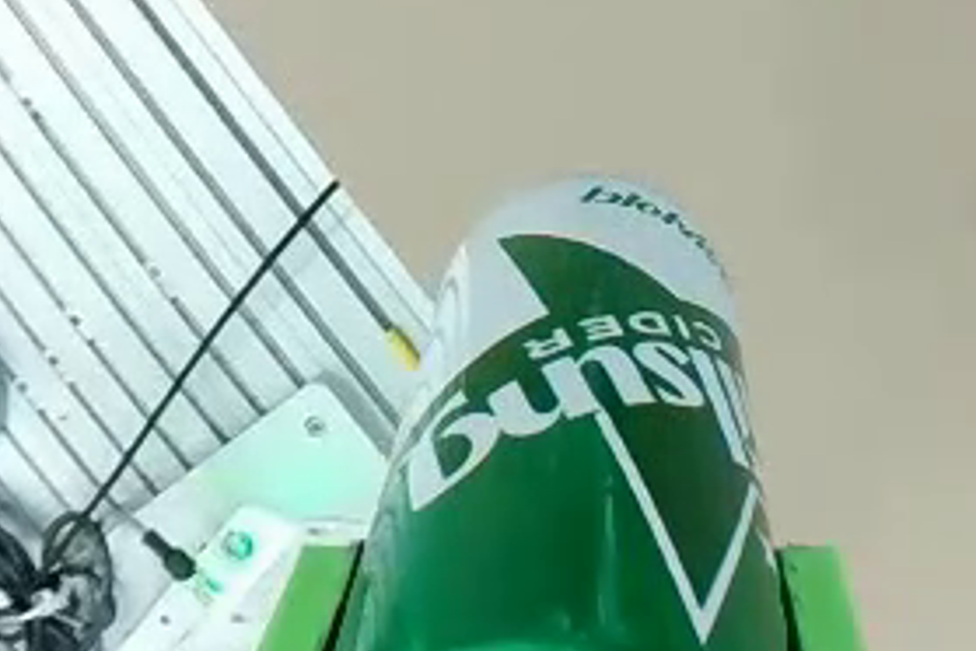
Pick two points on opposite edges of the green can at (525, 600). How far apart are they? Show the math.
Actual span ≈ 4.2 cm
Edges: (351, 600), (781, 600)
Span in the image = 781 - 351 = 430 px
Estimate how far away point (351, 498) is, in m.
0.628
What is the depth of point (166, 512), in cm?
65.0
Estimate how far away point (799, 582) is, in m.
0.133
